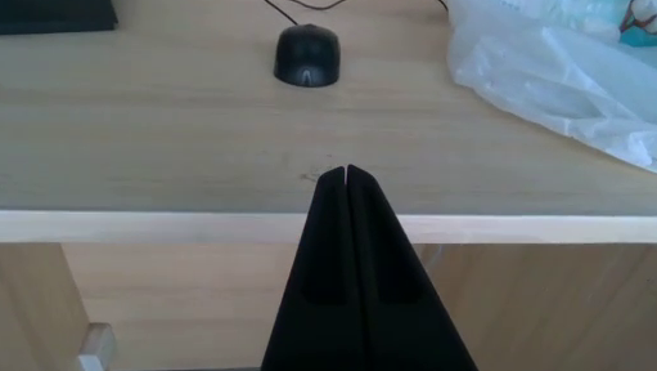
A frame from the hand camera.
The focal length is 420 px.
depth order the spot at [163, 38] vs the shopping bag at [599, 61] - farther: the spot at [163, 38]
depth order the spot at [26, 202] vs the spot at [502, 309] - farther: the spot at [502, 309]
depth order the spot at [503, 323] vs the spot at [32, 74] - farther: the spot at [503, 323]
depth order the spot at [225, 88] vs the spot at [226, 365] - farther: the spot at [226, 365]
